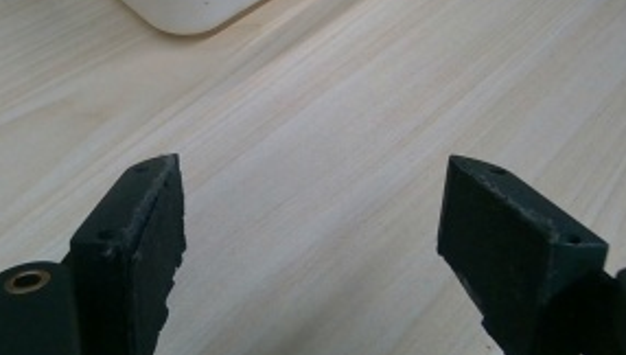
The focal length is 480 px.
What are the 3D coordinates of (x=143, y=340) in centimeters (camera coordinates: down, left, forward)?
(2.5, 2.6, 7.3)

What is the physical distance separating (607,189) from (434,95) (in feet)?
0.238

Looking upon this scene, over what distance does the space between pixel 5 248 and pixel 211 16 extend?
0.117 meters

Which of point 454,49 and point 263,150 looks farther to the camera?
point 454,49

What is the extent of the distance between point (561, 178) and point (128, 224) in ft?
0.554

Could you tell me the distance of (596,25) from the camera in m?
0.235

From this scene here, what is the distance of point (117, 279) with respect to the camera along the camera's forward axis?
67 millimetres

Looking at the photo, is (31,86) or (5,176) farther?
(31,86)

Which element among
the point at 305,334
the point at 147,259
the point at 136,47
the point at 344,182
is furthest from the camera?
the point at 136,47

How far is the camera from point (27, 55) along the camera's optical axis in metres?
0.194

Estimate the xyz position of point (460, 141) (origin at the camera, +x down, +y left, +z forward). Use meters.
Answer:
(-0.014, -0.058, 0.192)

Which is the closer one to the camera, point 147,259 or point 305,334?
point 147,259

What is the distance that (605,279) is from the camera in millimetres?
73

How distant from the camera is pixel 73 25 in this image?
206mm

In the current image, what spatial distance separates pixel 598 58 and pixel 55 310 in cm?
24.1

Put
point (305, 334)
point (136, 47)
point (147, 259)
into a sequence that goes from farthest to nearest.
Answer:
point (136, 47), point (305, 334), point (147, 259)

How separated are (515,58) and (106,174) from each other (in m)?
0.182

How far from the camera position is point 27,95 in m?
0.184

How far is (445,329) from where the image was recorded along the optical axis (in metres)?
0.154

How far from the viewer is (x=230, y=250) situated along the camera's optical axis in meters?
0.159

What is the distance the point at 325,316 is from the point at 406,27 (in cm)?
14.0

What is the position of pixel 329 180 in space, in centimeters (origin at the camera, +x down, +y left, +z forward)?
(0.1, -0.6, 17.7)

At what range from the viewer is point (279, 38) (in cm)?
21.3
